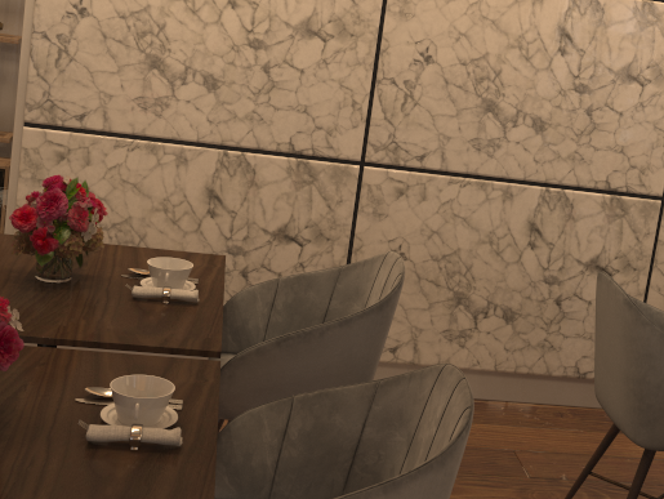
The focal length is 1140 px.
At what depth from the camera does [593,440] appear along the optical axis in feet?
14.5

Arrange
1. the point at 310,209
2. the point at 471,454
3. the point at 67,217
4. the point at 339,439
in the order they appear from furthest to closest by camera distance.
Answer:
the point at 310,209 → the point at 471,454 → the point at 67,217 → the point at 339,439

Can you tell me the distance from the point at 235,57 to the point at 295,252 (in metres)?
0.78

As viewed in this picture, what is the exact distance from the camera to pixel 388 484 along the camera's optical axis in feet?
6.90

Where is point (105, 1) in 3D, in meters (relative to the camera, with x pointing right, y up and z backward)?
(-0.82, 0.90, -4.18)

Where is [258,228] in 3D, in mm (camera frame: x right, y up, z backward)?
(-278, 82, -4436)

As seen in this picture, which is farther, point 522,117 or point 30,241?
point 522,117

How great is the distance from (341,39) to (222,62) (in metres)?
0.45

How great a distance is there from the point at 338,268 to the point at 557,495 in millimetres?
1157

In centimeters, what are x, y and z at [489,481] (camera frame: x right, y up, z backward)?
(54, -80, -395)

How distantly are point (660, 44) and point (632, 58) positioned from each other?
129mm

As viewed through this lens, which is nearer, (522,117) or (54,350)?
(54,350)

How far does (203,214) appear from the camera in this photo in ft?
14.5

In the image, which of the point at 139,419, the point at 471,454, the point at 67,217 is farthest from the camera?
the point at 471,454

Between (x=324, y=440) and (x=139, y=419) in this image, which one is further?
(x=324, y=440)

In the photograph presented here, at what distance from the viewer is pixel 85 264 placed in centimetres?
335

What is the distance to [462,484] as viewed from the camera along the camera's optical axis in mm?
3912

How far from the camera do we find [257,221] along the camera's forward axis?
4.43 metres

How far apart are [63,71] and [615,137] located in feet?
6.95

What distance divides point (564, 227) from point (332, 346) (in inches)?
70.5

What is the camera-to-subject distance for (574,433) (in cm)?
446

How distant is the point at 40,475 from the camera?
6.77 feet

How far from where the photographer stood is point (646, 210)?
4544mm
